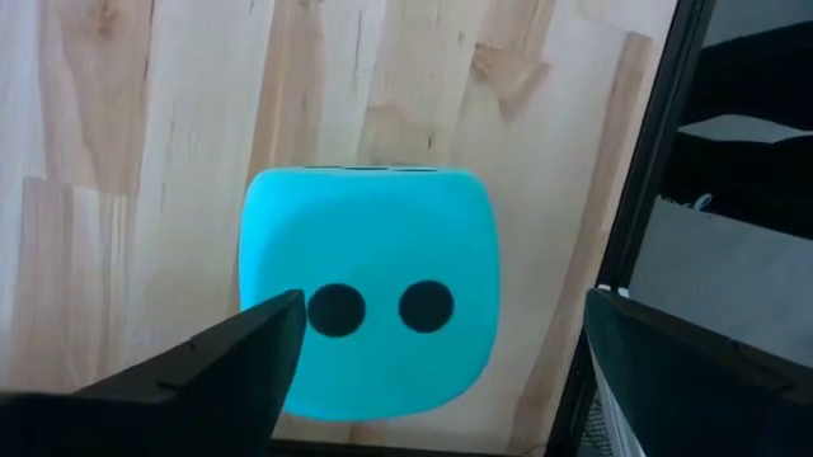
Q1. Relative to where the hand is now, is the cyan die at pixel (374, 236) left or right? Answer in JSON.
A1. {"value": "left"}

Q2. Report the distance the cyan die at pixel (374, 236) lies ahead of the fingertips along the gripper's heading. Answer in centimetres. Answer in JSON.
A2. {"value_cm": 1.4}

